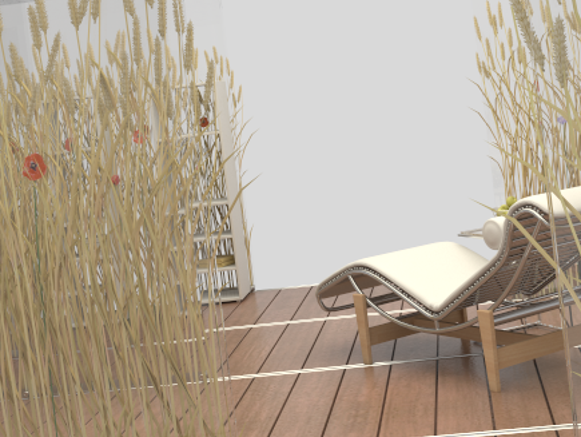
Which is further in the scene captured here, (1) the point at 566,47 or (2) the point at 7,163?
(2) the point at 7,163

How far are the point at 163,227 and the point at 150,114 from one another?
30cm

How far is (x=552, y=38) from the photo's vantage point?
1.74m

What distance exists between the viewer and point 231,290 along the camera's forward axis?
8248mm

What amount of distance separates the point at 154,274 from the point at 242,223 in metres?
5.04

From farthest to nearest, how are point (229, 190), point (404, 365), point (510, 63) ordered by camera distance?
point (229, 190) → point (510, 63) → point (404, 365)

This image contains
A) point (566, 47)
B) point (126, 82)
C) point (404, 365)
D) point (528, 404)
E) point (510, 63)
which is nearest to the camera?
point (566, 47)

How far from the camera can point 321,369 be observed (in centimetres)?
576

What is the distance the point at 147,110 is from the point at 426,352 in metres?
3.05

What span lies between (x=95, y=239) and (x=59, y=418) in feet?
1.62

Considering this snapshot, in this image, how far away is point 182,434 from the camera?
321 centimetres

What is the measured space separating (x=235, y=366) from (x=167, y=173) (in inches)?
120

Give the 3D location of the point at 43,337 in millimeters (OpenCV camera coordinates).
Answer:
(-660, 315, 3223)

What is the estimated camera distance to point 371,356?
5889 millimetres

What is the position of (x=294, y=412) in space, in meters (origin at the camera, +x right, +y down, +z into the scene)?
(0.02, 0.81, 5.04)

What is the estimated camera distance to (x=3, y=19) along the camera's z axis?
314 cm

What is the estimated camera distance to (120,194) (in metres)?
3.15

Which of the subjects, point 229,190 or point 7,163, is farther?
point 229,190

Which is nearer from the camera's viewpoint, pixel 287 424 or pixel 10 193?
pixel 10 193

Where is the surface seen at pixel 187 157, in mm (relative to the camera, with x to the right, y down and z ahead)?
(-269, -162, 3113)

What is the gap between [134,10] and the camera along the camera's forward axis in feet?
10.1

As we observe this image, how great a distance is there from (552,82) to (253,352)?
4.71 meters

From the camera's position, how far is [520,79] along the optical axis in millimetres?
6640
